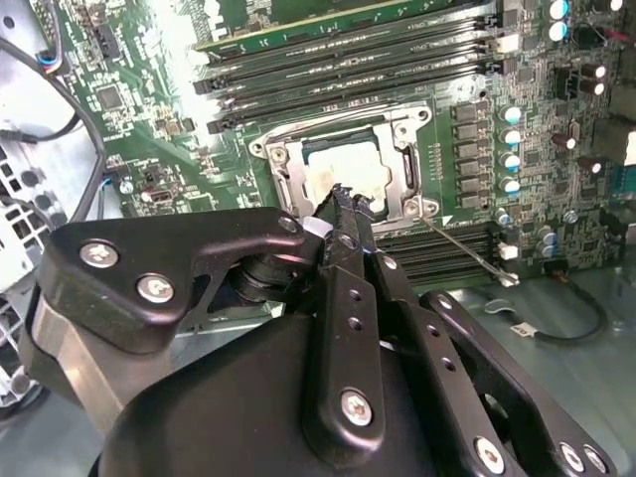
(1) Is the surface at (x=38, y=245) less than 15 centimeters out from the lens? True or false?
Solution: False
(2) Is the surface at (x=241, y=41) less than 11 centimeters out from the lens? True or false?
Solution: False
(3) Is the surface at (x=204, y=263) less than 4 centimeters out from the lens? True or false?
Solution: False
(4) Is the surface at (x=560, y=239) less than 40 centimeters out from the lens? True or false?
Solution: True
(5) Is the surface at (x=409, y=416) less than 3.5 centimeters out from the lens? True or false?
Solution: False
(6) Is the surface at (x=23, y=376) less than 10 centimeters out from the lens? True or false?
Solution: False
